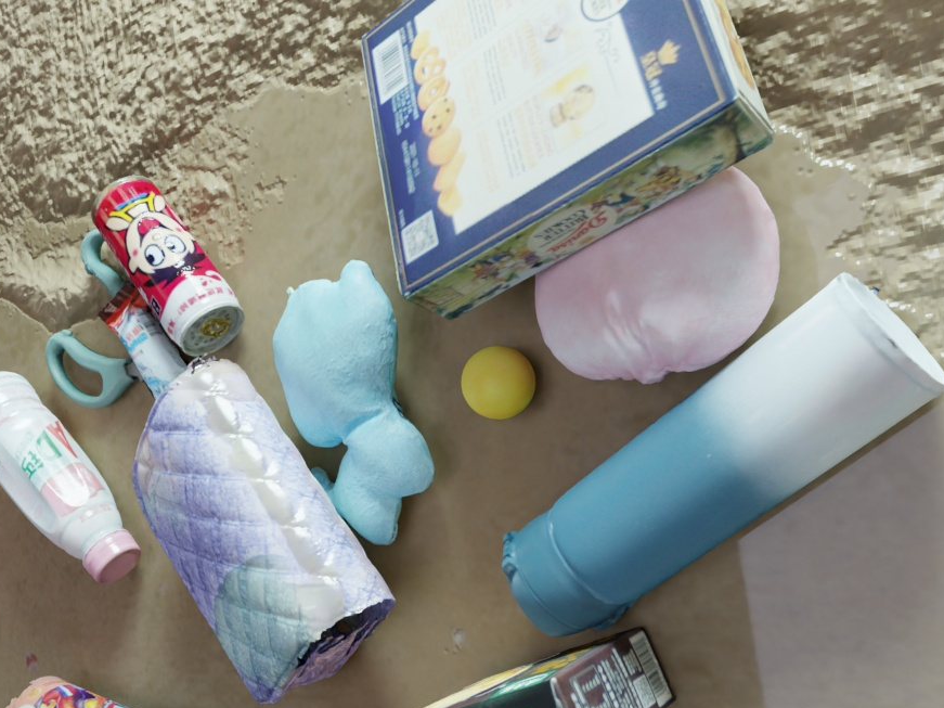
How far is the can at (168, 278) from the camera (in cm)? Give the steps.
Edges: (110, 184), (224, 347)
True span ≈ 13.9 cm
Span in the image = √((224 - 110)² + (347 - 184)²) = 199 px
Focal length ≈ 990 px
Depth = focal length · true span / span in the image = 990 · 13.9 / 199 = 69.2 cm
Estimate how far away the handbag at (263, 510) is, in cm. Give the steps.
Edges: (162, 392), (337, 672)
True span ≈ 20.9 cm
Span in the image = √((337 - 162)² + (672 - 392)²) = 330 px
Depth = focal length · true span / span in the image = 990 · 20.9 / 330 = 62.7 cm
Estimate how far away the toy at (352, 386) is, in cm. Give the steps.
Edges: (313, 280), (392, 543)
True span ≈ 16.7 cm
Span in the image = √((392 - 313)² + (543 - 280)²) = 275 px
Depth = focal length · true span / span in the image = 990 · 16.7 / 275 = 60.1 cm
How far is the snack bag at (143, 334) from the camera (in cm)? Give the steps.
Edges: (113, 297), (171, 381)
True span ≈ 7.3 cm
Span in the image = √((171 - 113)² + (381 - 297)²) = 102 px
Depth = focal length · true span / span in the image = 990 · 7.3 / 102 = 70.9 cm
